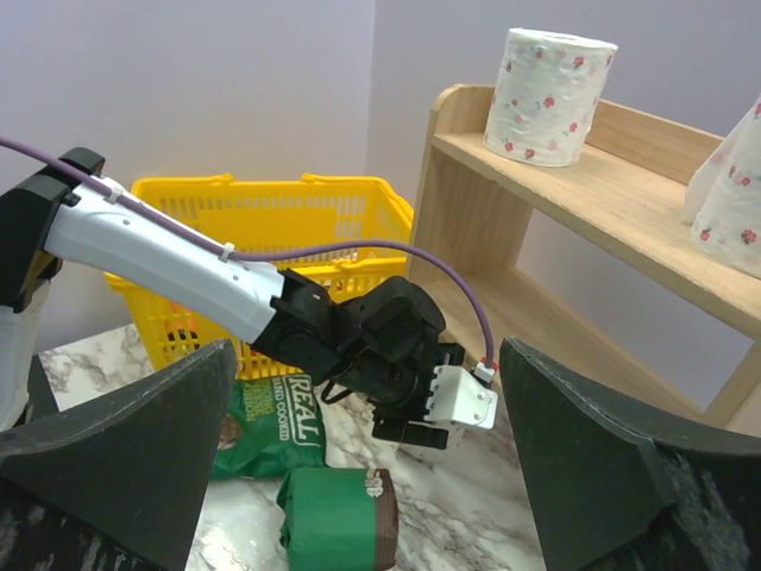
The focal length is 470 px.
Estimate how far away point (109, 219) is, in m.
0.36
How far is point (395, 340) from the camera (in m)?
0.44
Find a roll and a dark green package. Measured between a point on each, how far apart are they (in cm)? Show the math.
Roll: pixel (553, 74), depth ≈ 43.1 cm
Dark green package: pixel (274, 431), depth ≈ 63.4 cm
Difference across the image ≈ 49.9 cm
Depth difference = 63.4 - 43.1 = 20.3 cm
Distance = sqrt(difference across the image^2 + depth difference^2) = sqrt(49.9^2 + 20.3^2) = 53.9 cm
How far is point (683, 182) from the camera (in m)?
0.48
